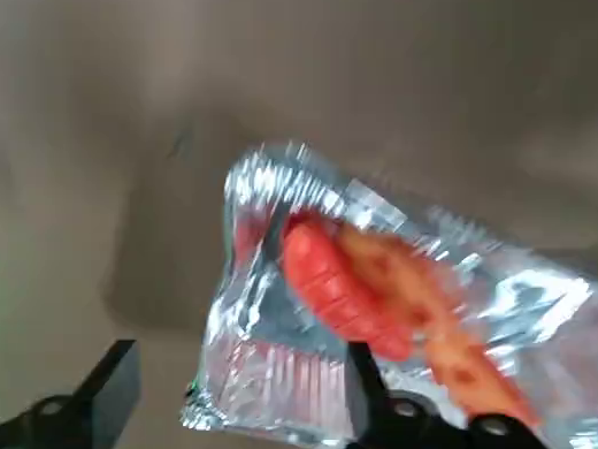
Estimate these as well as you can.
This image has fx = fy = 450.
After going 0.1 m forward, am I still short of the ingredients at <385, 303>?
no

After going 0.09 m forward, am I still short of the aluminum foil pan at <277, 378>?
no

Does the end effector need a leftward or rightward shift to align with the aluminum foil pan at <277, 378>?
right

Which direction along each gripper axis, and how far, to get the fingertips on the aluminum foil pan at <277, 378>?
right 0.012 m, then down 0.030 m, then forward 0.042 m

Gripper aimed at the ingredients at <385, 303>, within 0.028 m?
no

